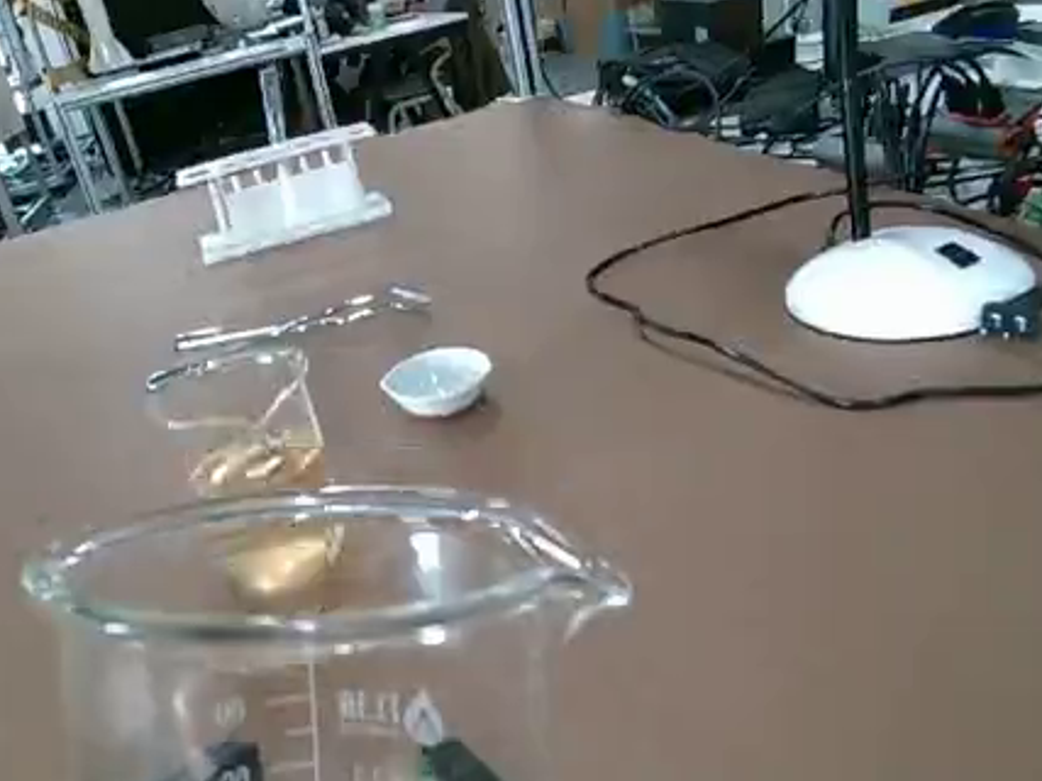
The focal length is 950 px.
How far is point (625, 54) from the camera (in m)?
1.387
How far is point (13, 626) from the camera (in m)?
0.481
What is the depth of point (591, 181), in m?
1.003
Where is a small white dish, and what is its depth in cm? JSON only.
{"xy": [438, 384], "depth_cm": 58.6}
